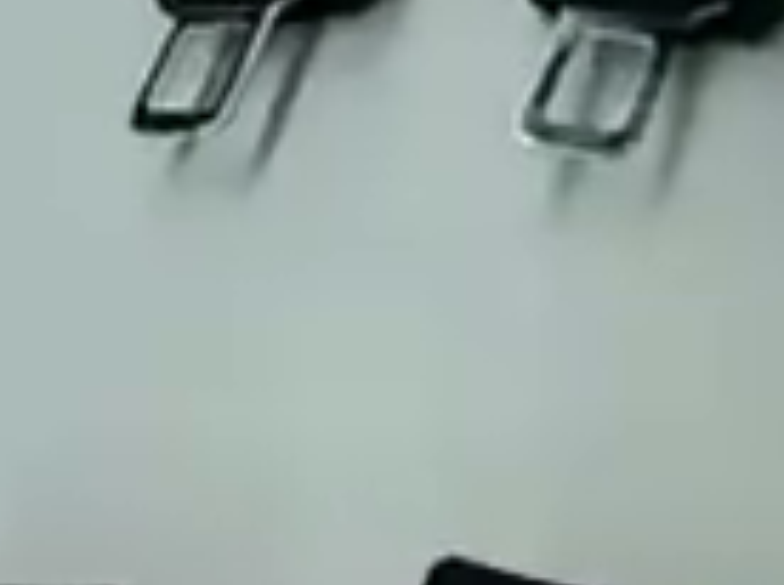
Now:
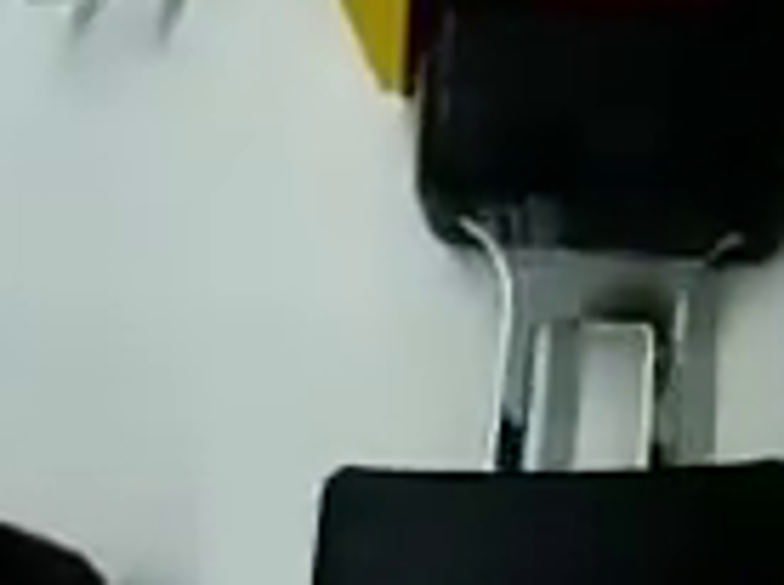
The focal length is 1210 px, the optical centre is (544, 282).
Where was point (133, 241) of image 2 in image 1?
[223, 353]
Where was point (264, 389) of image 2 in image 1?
[340, 490]
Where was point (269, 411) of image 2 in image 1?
[344, 510]
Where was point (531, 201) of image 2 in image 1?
moved
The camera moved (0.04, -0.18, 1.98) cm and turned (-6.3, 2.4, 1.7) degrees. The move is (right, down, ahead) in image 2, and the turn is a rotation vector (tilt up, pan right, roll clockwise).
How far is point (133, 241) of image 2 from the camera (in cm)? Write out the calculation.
Match in image 1: (223, 353)
Lens distortion: too large to triangulate
Estimated depth ≈ 17.8 cm
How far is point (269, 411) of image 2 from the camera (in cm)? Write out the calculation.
Match in image 1: (344, 510)
Lens distortion: small
With the camera's turn undone = (344, 510) rotated by (6.3, -2.4, -1.7) degrees = (300, 382)
Shift in x = 300 - 269 = 31 px
Pixels from centre = 300 - 544 = -244 px
Depth = (focal length * move right - pixels from centre * move ahead) / shift = (1210 * 0.04 - (-244) * 1.98) / 31 = (48.4 - (-483.12)) / 31 = 531.52 / 31 = 17.1 cm
